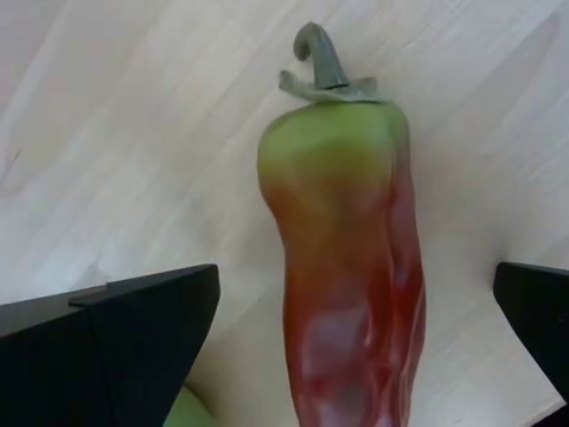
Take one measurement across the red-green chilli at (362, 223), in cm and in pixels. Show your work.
Actual size ≈ 3.2 cm
Edges: (280, 232), (416, 218)
Size in pixels = √((416 - 280)² + (232 - 218)²) = 137 px
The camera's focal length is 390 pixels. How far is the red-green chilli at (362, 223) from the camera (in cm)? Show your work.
Distance = focal length × actual size / size in pixels = 390 × 3.2 / 137 = 9.1 cm
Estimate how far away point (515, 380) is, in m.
0.113
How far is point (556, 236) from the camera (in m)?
0.099
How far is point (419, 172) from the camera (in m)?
0.097
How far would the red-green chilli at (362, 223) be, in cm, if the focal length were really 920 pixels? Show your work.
Distance = focal length × actual size / size in pixels = 920 × 3.2 / 137 = 21.5 cm
